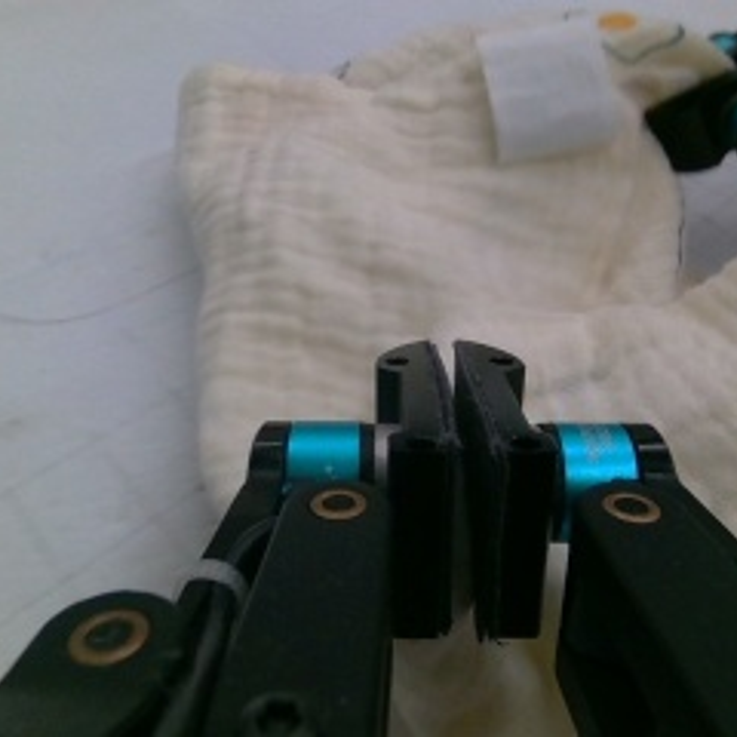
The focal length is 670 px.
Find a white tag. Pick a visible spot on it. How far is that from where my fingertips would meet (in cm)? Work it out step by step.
Where the fingertips would meet: at (434, 412), depth ≈ 11.4 cm
White tag: at (557, 99), depth ≈ 17.4 cm
Ahead = object depth - fingertip depth = 17.4 - 11.4 = 6.0 cm
Right of the fingertips ≈ 3.7 cm
Down from the fingertips ≈ -7.8 cm
Distance = √(ahead² + right² + down²) = √(6.0² + 3.7² + (-7.8)²) = 10.5 cm
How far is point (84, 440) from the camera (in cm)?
14.6
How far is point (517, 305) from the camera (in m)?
0.166
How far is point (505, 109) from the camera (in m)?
0.174
